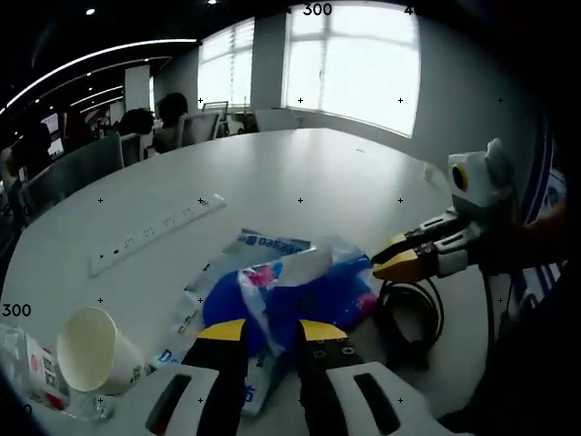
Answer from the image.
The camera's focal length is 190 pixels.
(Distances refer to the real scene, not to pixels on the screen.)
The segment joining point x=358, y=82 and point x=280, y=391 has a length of 242.0 cm.
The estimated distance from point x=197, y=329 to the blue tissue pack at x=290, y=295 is 10.4 cm.
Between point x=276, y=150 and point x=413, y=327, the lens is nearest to point x=413, y=327.
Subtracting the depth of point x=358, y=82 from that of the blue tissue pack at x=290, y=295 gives -139.8 cm.
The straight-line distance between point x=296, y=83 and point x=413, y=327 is 282.0 cm.
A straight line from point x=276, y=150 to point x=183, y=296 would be 58.1 cm long.
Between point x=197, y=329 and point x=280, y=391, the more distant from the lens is point x=197, y=329.
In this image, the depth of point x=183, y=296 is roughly 19.8 cm.
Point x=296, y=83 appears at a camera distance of 206.2 cm.
